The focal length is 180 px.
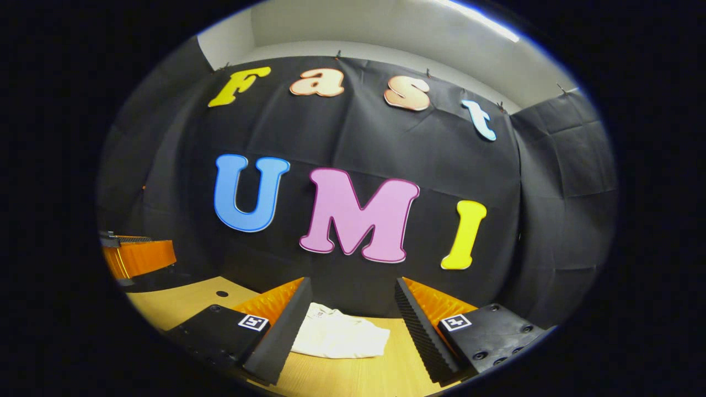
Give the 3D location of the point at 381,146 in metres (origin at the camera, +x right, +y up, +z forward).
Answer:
(0.092, 0.221, 0.577)

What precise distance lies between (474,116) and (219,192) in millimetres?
1214

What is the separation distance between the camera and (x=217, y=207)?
529mm

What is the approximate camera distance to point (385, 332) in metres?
0.45

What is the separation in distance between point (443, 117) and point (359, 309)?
0.95 meters

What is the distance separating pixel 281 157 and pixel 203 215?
1.452 feet

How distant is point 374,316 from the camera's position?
0.56 m

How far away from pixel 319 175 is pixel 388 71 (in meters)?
0.75

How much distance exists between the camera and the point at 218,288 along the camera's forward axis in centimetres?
47.9

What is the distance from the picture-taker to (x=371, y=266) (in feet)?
1.79

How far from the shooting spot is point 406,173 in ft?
1.86

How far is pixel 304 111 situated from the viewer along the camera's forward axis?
0.59 m

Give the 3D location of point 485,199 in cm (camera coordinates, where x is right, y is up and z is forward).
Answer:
(52.7, 1.4, 57.6)

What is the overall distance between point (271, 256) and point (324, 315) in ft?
1.06

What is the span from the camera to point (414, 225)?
554 millimetres

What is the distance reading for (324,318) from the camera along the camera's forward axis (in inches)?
20.41

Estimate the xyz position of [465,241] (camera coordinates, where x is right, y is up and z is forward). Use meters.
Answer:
(0.419, -0.167, 0.559)

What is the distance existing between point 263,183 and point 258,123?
0.983 feet
